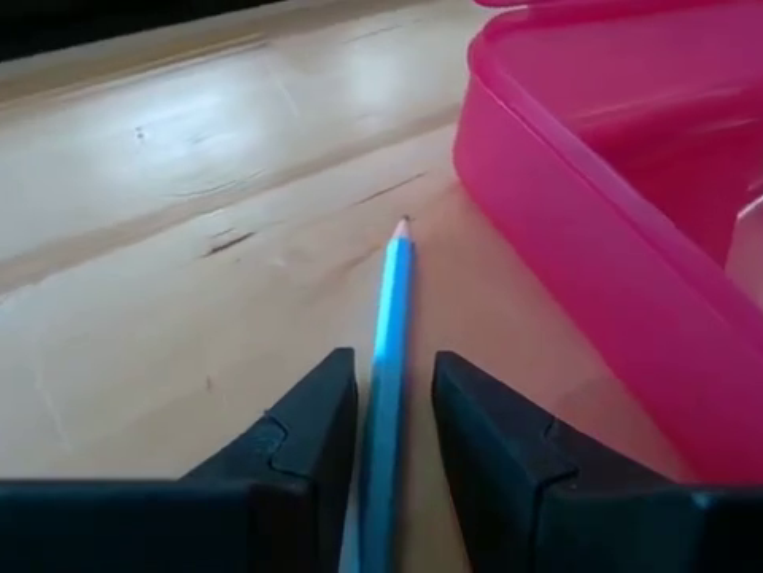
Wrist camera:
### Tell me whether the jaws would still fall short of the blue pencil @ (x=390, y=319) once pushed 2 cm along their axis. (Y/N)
N.

